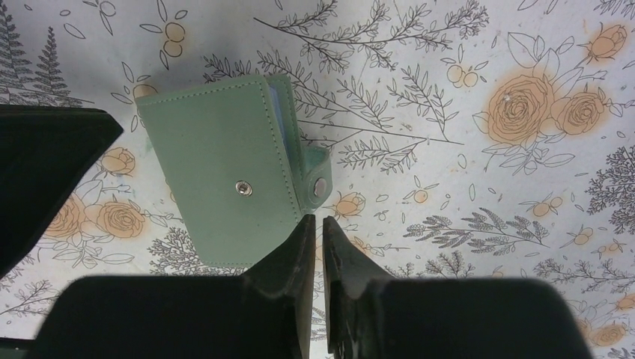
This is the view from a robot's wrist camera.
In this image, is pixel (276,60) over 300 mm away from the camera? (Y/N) N.
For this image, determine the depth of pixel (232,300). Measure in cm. Approximately 4.0 cm.
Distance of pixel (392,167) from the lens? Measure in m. 0.201 m from the camera.
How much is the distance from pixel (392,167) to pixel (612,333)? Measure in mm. About 268 mm, straight-line.
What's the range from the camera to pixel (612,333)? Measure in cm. The camera is 28.3 cm from pixel (612,333).
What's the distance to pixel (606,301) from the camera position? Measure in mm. The camera is 266 mm from pixel (606,301).
